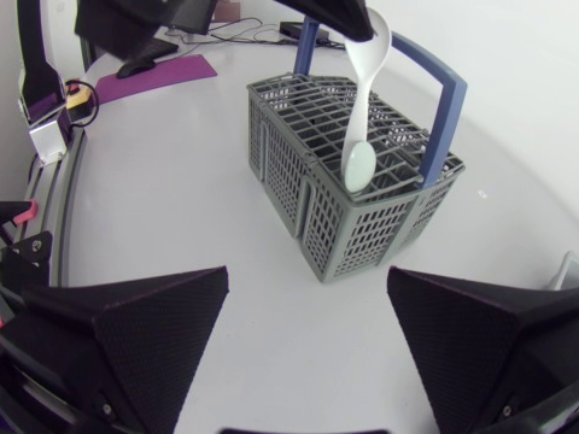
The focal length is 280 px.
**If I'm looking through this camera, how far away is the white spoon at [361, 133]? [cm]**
The camera is 16.0 cm from the white spoon at [361, 133].

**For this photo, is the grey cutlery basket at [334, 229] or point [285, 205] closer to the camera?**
The grey cutlery basket at [334, 229] is the nearer one.

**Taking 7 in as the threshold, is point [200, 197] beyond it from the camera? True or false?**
true

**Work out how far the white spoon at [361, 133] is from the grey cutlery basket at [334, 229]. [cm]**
roughly 8.3 cm

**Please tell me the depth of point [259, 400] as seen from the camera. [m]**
It's about 0.190 m away.

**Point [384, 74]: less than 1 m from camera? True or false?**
true

